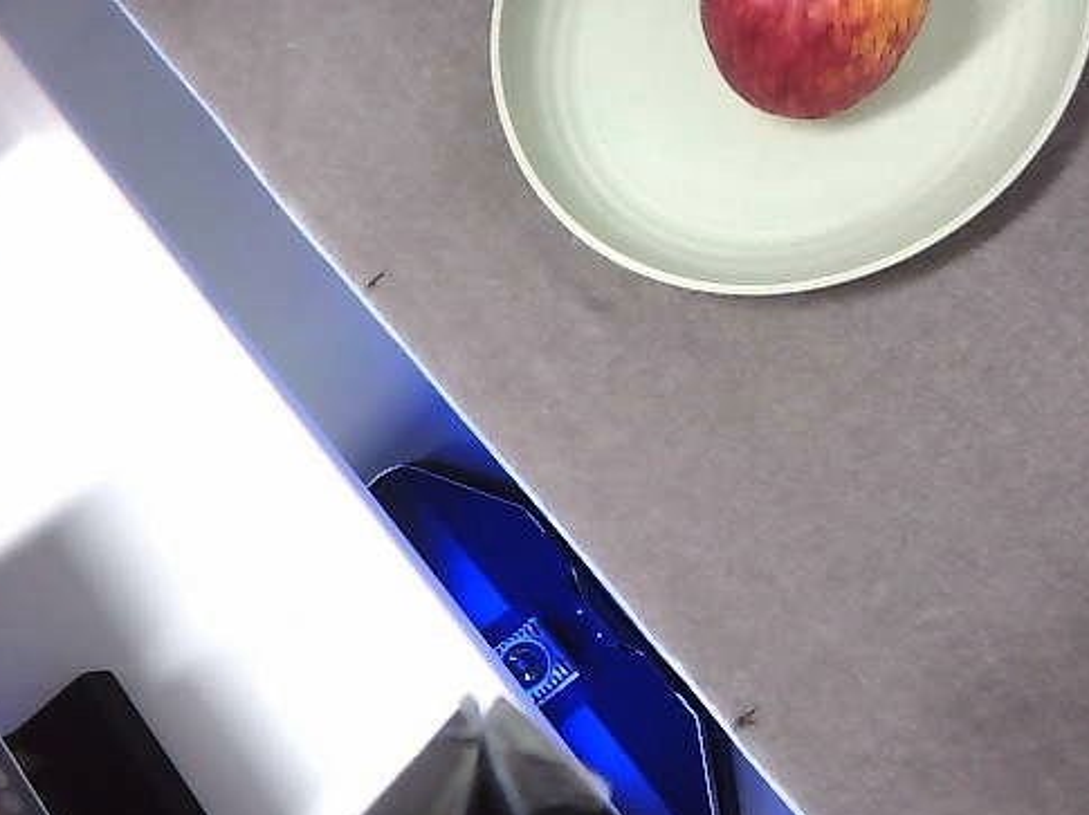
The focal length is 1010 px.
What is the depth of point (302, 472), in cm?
39.5
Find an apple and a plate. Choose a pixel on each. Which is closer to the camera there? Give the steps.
Apple: at (811, 46), depth: about 31.2 cm
Plate: at (739, 191), depth: about 37.0 cm
Depths: 31.2 < 37.0
Closer to the camera: apple
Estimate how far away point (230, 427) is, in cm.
40.5
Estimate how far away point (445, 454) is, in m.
1.20
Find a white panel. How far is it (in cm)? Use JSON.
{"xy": [84, 447], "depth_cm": 41.9}
